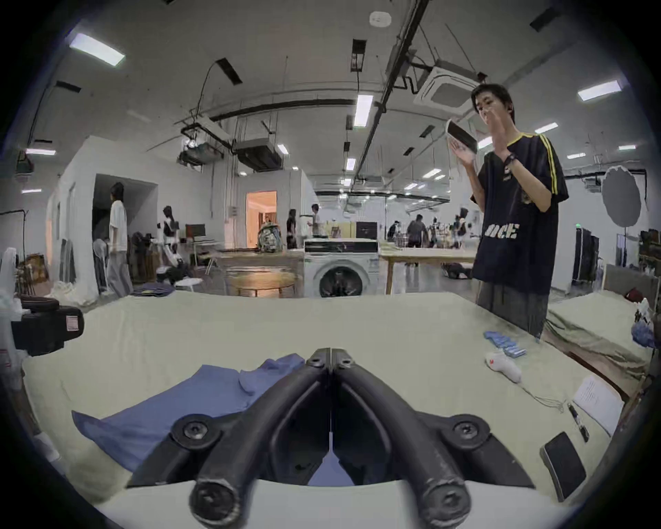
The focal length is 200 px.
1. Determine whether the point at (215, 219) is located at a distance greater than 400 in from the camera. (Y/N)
N
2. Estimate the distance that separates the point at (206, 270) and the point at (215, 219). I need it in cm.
I get 226 cm.
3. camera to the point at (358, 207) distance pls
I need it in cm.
The depth is 764 cm.
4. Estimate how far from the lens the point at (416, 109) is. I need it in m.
Its depth is about 4.60 m.
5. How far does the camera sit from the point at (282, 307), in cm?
About 89 cm.
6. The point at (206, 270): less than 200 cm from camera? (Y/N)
N
